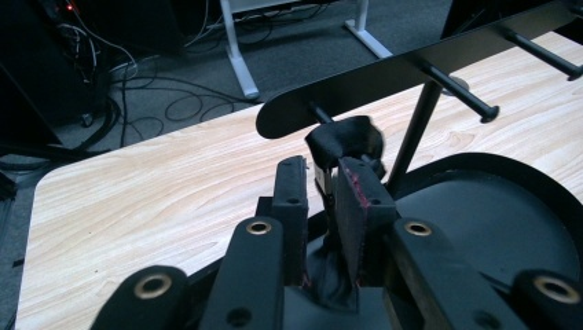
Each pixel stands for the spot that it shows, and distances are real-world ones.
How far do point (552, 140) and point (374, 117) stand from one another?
0.684ft

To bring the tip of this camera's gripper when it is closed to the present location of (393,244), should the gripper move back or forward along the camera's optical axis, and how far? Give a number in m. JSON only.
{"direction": "back", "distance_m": 0.043}

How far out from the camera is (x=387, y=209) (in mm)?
75

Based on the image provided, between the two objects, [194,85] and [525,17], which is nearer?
[525,17]

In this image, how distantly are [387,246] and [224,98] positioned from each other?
144.6cm

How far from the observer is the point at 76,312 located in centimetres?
25.9

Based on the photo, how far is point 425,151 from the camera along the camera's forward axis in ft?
1.156

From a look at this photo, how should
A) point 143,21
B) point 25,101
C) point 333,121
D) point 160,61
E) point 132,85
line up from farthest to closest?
1. point 160,61
2. point 132,85
3. point 143,21
4. point 25,101
5. point 333,121

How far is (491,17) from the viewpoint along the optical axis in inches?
48.04

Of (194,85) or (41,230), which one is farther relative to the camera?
(194,85)

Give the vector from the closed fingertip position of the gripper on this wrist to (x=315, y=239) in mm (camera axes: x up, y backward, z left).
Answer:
(-63, -170, -13)

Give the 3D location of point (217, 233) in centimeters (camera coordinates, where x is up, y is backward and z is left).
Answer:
(-6.8, -30.0, 7.4)

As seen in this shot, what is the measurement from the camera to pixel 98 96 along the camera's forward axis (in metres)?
1.353

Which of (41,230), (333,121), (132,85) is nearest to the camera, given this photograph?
(333,121)

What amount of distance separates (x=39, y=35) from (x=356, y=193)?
1.416 metres

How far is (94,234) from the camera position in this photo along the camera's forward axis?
305 mm

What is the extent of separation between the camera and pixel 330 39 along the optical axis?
5.679 ft

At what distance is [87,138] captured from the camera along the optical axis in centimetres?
130.0

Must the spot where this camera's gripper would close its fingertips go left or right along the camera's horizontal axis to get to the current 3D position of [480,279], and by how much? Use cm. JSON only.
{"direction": "right", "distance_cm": 2.5}

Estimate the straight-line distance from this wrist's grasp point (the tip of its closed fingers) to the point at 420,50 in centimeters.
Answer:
8.2

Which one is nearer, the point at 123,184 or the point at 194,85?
the point at 123,184

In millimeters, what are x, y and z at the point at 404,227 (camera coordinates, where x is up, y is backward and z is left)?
(-15, -71, -27)

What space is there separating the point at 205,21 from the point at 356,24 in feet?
2.859

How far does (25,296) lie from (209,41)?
1.732m

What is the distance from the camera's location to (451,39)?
0.143 meters

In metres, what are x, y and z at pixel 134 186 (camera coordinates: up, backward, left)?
(-0.024, -0.341, 0.181)
